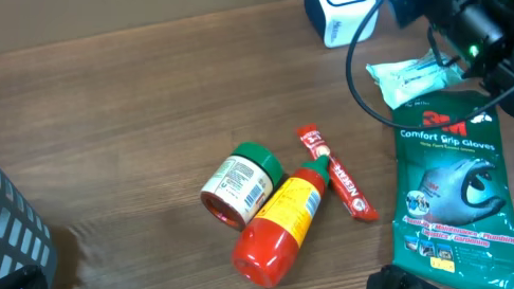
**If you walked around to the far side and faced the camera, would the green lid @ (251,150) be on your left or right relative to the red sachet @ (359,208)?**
right

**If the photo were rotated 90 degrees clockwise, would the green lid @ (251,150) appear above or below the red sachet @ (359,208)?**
above

